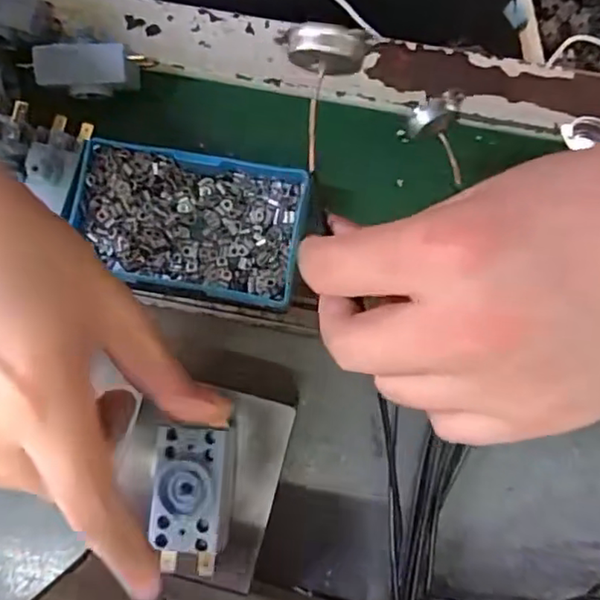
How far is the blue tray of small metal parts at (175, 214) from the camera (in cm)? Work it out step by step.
Edges: (73, 201), (302, 237)
Physical span: about 11.9 cm
Span in the image = sqrt((302 - 73)^2 + (237 - 201)^2) = 232 px
Focal length: about 600 px
Depth = focal length * physical span / span in the image = 600 * 11.9 / 232 = 30.8 cm
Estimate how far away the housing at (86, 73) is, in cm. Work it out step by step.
Edges: (33, 72), (139, 68)
Physical span: about 5.5 cm
Span in the image = sqrt((139 - 33)^2 + (72 - 68)^2) = 106 px
Depth = focal length * physical span / span in the image = 600 * 5.5 / 106 = 31.1 cm
